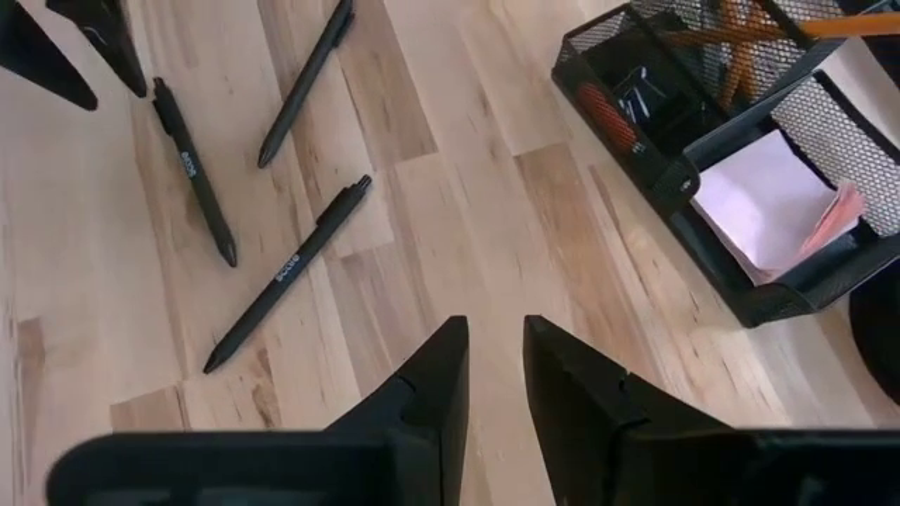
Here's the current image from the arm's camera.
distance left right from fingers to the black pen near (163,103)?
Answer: 8.0in left.
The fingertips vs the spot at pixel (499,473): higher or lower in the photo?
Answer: Higher.
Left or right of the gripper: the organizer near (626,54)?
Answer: Right.
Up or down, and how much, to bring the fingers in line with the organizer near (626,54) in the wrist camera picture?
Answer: 2.9in up.
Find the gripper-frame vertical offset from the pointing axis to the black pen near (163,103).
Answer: 1.7in up.
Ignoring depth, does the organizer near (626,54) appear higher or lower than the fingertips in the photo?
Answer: Higher.
